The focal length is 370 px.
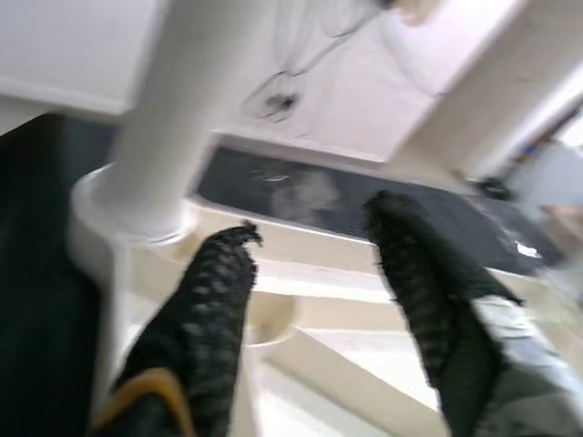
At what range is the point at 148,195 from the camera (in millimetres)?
180

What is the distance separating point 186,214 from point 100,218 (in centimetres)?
4.3

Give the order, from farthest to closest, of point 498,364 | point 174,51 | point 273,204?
point 273,204 → point 174,51 → point 498,364

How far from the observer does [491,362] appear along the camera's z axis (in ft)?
0.21

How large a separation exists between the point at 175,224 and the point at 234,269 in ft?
0.42

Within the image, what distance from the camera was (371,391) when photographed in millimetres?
197

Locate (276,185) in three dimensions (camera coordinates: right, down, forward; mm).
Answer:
(-14, -25, 317)

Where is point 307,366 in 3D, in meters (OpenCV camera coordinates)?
(0.008, 0.083, 0.199)

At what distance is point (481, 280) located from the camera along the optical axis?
66 millimetres

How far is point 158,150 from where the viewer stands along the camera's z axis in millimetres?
165

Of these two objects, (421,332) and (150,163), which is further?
(150,163)

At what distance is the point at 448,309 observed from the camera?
0.220ft

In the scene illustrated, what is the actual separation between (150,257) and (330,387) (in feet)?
0.39

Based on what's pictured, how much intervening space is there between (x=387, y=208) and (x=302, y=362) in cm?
14.0

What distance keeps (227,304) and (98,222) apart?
13.7 centimetres

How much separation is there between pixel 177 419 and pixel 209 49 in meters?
0.13

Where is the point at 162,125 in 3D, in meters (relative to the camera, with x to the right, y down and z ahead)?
(-0.056, -0.038, 0.158)

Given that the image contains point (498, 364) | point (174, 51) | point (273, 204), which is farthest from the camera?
point (273, 204)

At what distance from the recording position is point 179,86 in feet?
0.48

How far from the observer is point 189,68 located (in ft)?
0.47

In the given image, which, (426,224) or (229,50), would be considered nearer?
(426,224)

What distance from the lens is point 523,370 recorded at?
0.202 ft

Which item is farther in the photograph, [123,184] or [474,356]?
[123,184]
